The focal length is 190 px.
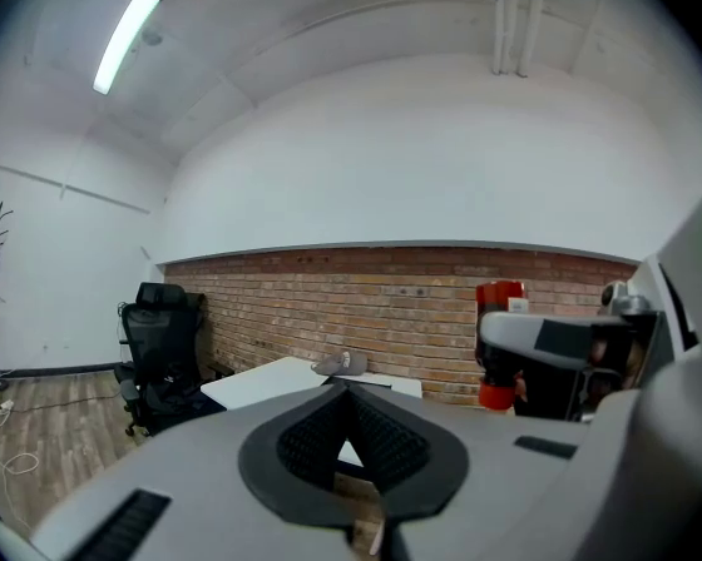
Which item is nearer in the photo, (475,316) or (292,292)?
(475,316)

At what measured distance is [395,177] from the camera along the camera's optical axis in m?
0.903

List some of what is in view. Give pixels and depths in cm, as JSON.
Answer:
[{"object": "bottle", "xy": [499, 299], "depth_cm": 12.3}]

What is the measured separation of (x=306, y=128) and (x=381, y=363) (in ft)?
5.419

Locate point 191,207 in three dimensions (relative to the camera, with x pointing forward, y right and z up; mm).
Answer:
(1598, -1701, 815)

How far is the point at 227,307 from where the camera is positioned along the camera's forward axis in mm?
1389

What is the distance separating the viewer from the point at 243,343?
128.3 centimetres

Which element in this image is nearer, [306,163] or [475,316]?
[475,316]

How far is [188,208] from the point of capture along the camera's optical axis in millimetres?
1617

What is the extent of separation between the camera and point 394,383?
0.834 meters

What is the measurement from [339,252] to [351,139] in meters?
0.711

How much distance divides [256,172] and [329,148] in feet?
2.047

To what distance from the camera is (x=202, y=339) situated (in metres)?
1.488

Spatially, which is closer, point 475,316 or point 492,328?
point 492,328

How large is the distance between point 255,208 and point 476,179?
135.1cm

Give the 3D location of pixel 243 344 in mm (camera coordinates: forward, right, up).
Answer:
(1281, -822, -491)

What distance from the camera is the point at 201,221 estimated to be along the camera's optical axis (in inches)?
57.80

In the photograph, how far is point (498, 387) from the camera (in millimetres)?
108
